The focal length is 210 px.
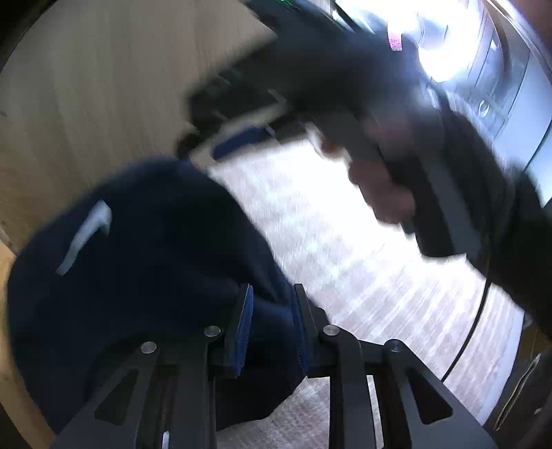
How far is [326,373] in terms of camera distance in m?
0.063
